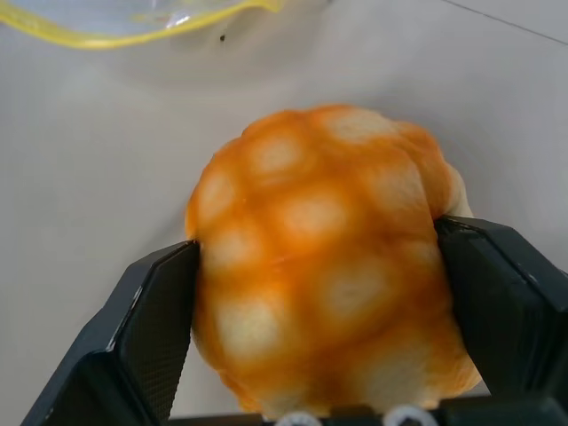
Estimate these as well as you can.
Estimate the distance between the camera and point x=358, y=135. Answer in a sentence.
The photo places point x=358, y=135 at a depth of 8.4 cm.
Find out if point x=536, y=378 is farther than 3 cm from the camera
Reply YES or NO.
YES.
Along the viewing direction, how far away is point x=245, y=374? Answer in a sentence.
Point x=245, y=374 lies at roughly 7.6 cm from the camera.
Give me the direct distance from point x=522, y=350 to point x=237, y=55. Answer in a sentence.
The straight-line distance between point x=522, y=350 and point x=237, y=55 is 14.7 cm.
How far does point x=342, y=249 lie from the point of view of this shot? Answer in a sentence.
Relative to the camera, point x=342, y=249 sits at a depth of 7.1 cm.
